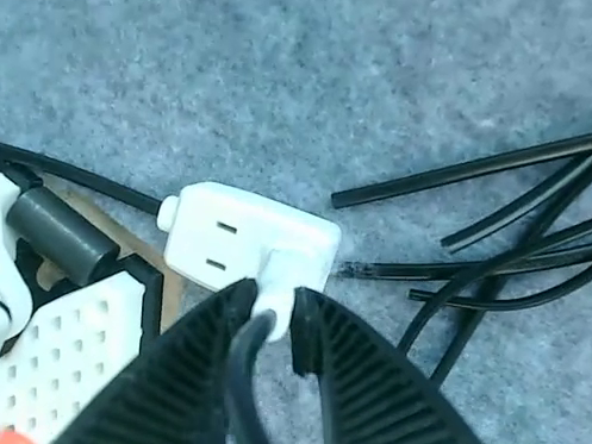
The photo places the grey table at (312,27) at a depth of 14.1 centimeters.
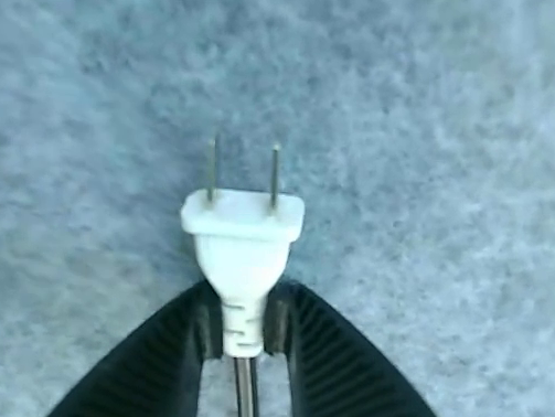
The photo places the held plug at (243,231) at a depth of 9.4 centimeters.
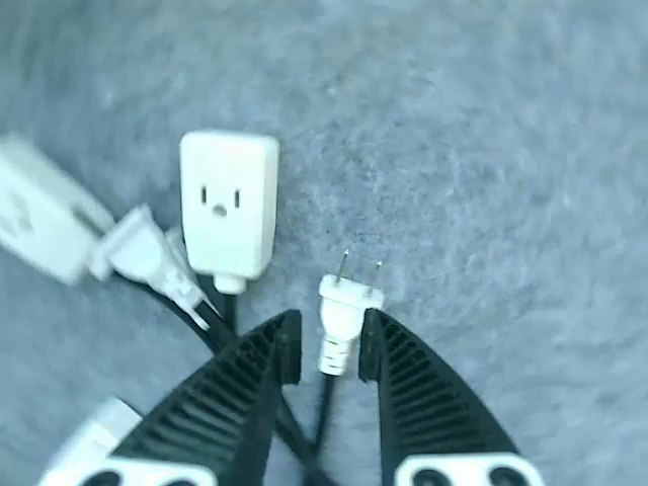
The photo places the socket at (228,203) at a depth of 15.4 centimeters.
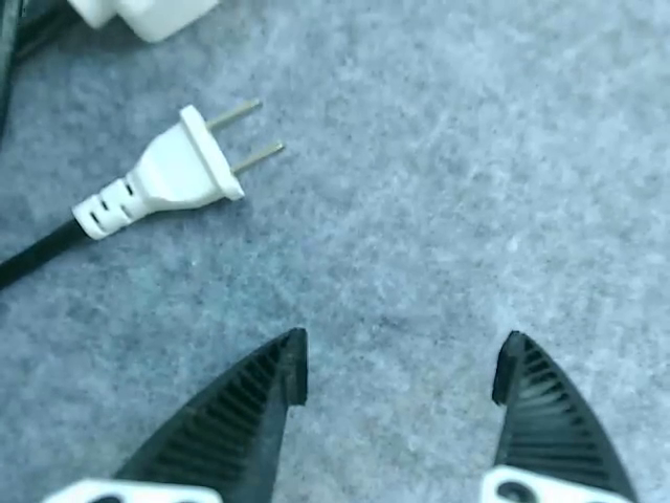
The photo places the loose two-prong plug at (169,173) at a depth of 11.3 centimeters.
